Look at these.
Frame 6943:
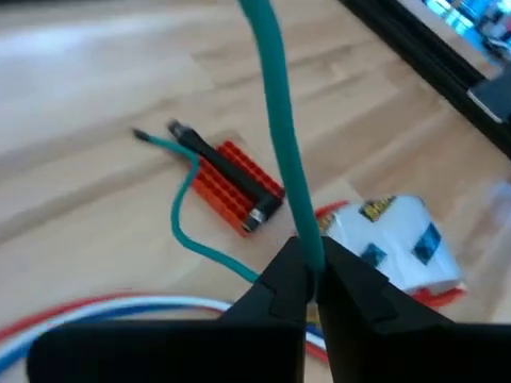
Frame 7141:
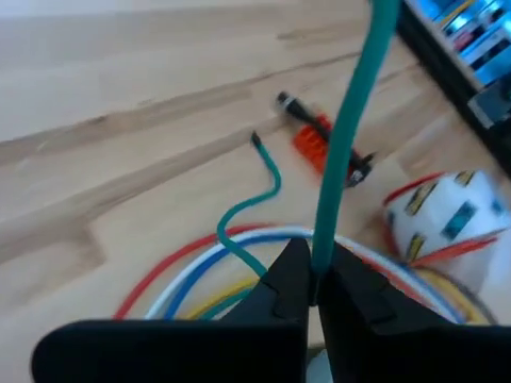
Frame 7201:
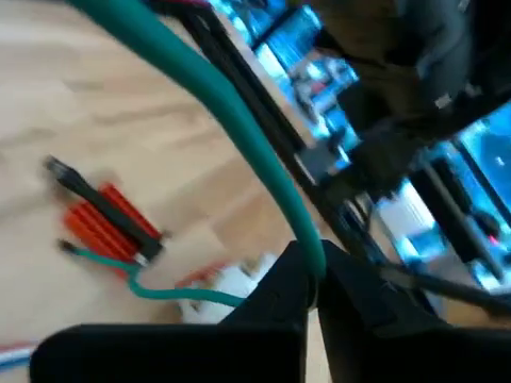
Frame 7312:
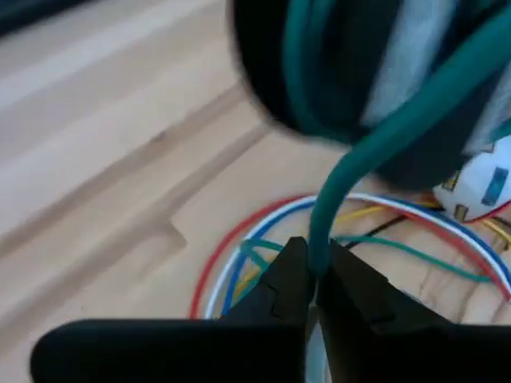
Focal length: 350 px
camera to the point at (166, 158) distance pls 29.2 cm
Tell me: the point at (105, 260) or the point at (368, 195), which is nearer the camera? the point at (105, 260)
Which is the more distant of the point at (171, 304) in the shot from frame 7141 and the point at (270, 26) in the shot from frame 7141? the point at (270, 26) in the shot from frame 7141
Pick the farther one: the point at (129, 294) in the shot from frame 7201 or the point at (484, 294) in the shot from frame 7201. the point at (484, 294) in the shot from frame 7201
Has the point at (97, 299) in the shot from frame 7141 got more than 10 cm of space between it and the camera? yes
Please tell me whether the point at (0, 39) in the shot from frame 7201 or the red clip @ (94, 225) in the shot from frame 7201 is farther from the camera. the point at (0, 39) in the shot from frame 7201
